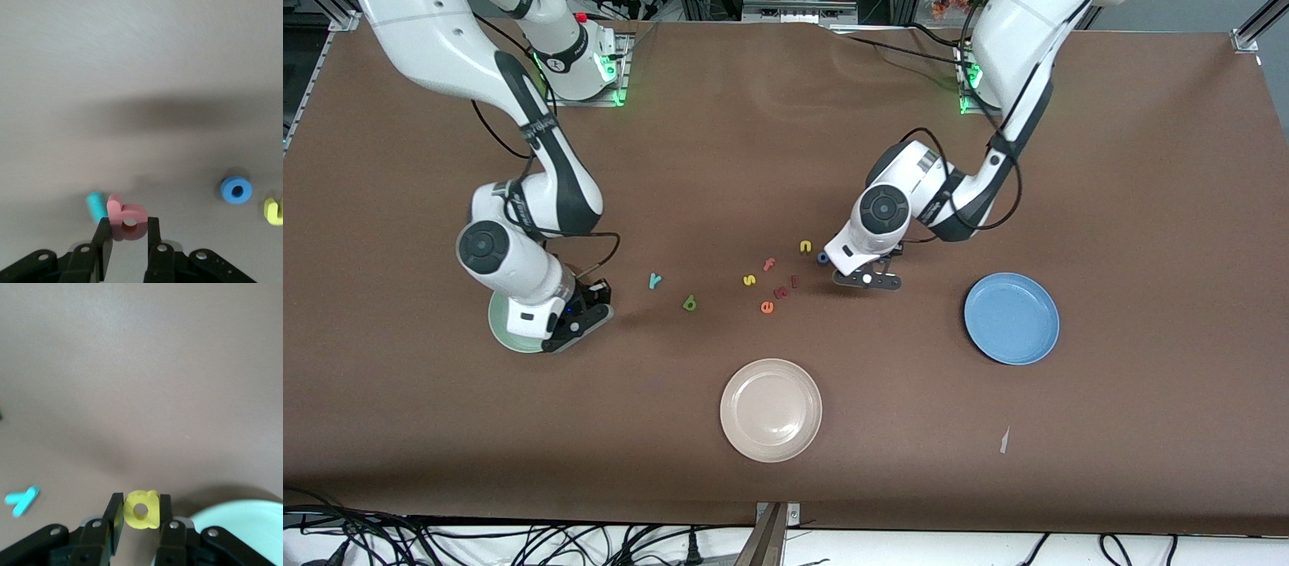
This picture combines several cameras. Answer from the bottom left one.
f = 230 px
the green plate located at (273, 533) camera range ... 8.4 inches.
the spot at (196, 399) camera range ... 8.6 inches.
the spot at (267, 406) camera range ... 8.4 inches.
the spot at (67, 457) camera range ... 9.3 inches.
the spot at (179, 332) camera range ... 8.4 inches.
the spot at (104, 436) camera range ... 9.1 inches.
